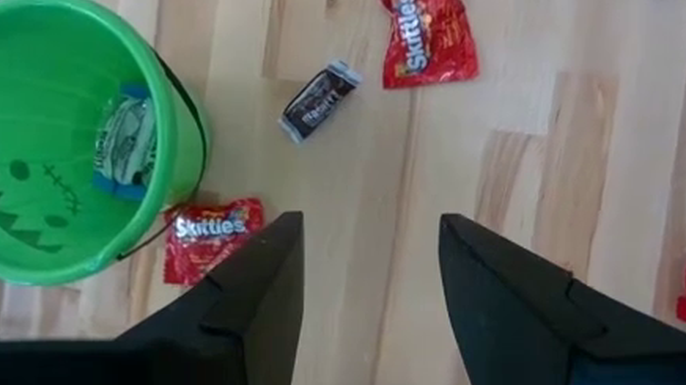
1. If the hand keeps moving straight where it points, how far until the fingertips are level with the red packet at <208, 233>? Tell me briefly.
About 254 mm, forward only.
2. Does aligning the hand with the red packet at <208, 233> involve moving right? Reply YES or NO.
NO.
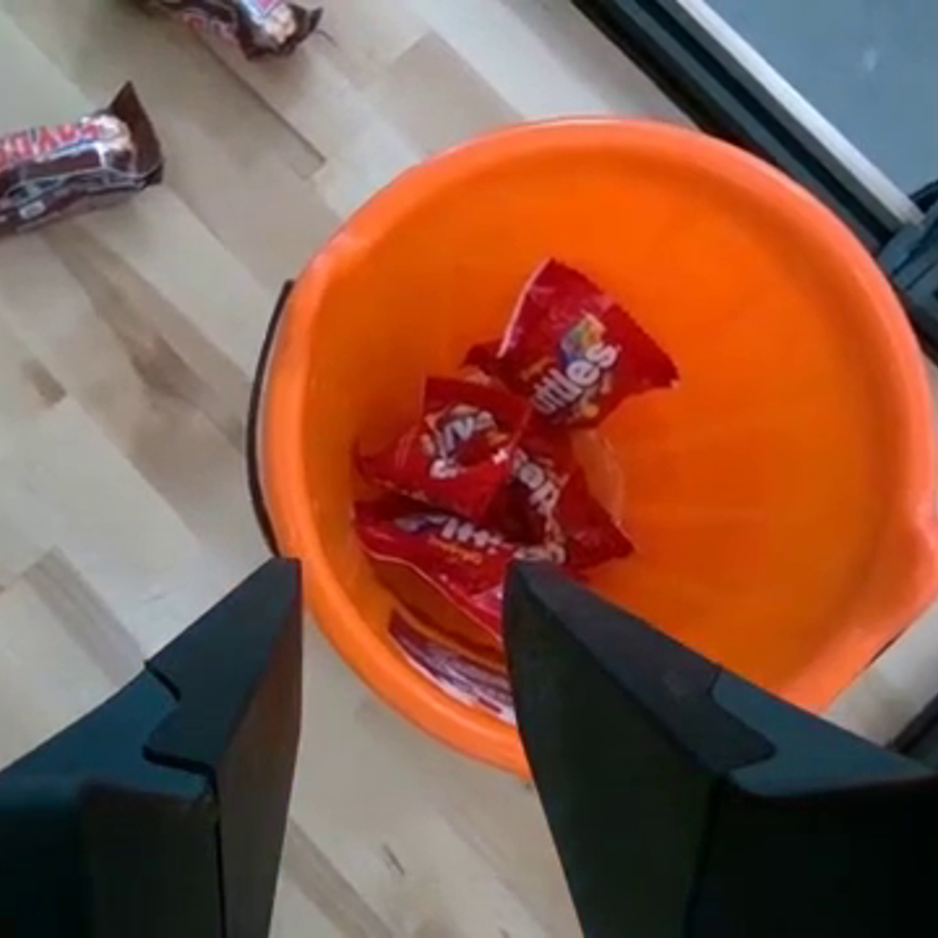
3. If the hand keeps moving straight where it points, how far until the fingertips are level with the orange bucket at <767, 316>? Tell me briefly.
About 145 mm, forward only.
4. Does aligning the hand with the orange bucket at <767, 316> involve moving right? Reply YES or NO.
YES.
